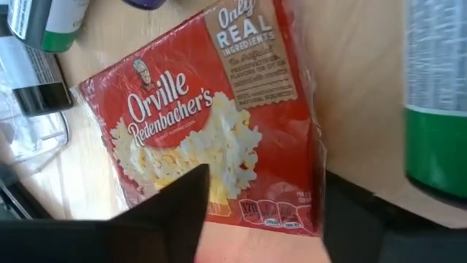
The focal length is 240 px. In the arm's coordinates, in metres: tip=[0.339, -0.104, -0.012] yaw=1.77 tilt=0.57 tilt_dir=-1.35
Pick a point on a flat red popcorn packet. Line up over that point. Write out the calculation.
Flat red popcorn packet: pixel (211, 125)
Where the gripper would land: (257, 175)
Gap right in the picture ≈ -0.024 m
Gap up in the picture ≈ 0.020 m
Picture right, in the arm's axes = (cos(yaw), sin(yaw)) = (cos(1.77), sin(1.77)) = (-0.198, 0.980)
Picture up, in the arm's axes = (-sin(yaw), cos(yaw)) = (-0.980, -0.198)
Move = gap right × picture right + gap up × picture up = -0.024 × (-0.198, 0.980) + 0.020 × (-0.980, -0.198) = (-0.015, -0.027) m
Goal = tip + move = (0.339, -0.104) + (-0.015, -0.027) = (0.324, -0.131) m
Distance to move = √((-0.015)² + (-0.027)²) = 0.031 m
Lined up to begin with (within 0.02 m)? 0.031 ≥ 0.02, so no
